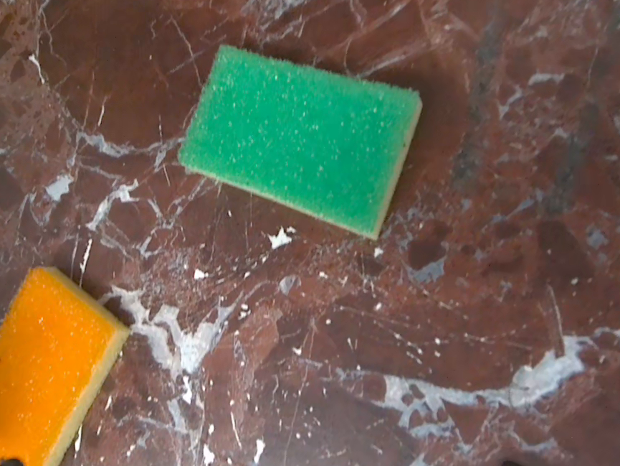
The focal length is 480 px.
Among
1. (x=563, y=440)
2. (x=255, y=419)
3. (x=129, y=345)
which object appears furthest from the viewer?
(x=129, y=345)

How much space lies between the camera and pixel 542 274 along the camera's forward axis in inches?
9.16

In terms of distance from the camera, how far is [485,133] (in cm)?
24.7

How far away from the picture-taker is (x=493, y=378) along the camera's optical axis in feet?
0.76

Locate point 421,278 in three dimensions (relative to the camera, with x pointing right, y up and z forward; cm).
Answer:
(5.2, -2.0, 24.3)

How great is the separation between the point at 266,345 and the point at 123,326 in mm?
86

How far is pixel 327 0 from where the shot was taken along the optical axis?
0.28 m

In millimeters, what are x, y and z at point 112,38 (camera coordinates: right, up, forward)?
(-137, 125, 313)

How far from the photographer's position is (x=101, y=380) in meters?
0.27

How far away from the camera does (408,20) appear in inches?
10.47

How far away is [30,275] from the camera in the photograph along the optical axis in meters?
0.28

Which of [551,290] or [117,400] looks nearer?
[551,290]

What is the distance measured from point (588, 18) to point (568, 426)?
6.91 inches

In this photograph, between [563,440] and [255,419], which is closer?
[563,440]

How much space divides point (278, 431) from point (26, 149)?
0.795ft

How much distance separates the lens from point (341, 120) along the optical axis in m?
0.24

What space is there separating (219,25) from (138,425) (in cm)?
22.6

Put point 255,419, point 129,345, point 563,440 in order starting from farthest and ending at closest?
point 129,345
point 255,419
point 563,440

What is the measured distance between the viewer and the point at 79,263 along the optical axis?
290 mm

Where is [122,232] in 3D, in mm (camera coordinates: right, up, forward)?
(-116, 1, 287)

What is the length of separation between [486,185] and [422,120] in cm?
4.4

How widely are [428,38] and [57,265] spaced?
25.4 cm

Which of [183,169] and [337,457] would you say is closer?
[337,457]
